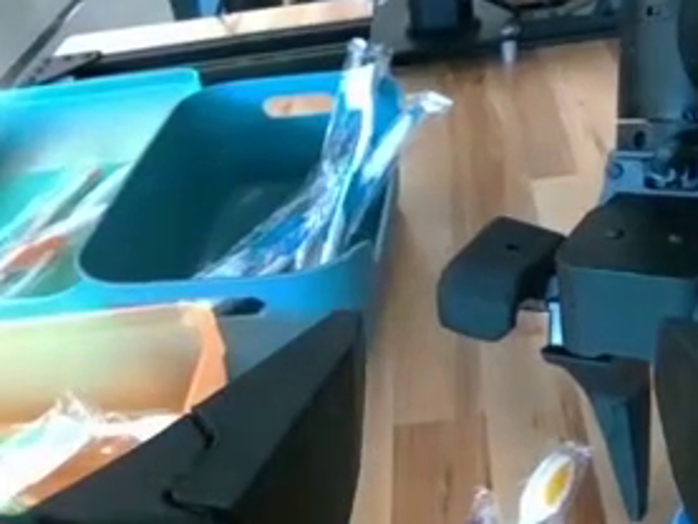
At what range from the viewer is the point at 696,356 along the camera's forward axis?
0.09m

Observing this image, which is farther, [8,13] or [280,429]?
[8,13]

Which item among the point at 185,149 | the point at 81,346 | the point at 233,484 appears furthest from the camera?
the point at 185,149

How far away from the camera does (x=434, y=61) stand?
69.9 centimetres

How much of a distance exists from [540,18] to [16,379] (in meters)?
0.49

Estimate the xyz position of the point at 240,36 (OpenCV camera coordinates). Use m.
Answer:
(-0.101, -0.215, 0.783)

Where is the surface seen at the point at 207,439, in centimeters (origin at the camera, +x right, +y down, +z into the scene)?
(-1.2, 1.5, 7.3)

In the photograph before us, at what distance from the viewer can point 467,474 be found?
35.9 cm

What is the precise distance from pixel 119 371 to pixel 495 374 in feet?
0.59

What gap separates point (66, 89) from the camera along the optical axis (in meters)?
0.62

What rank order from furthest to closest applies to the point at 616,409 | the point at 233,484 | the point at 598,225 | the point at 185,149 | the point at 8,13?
the point at 8,13, the point at 185,149, the point at 616,409, the point at 598,225, the point at 233,484

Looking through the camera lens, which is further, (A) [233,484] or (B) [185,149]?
(B) [185,149]

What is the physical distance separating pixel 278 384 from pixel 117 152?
59.1 cm

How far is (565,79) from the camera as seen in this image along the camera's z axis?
632 millimetres

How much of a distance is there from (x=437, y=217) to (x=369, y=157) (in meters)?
0.07

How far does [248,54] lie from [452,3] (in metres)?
0.19

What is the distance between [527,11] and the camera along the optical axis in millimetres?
693

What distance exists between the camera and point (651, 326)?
236 mm

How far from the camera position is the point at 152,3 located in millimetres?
3584

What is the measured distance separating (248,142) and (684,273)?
1.227 feet

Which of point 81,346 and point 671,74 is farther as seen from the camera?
point 81,346

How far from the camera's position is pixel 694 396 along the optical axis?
3.47 inches

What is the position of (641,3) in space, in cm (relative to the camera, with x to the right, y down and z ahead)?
(10.2, -9.0, 27.2)
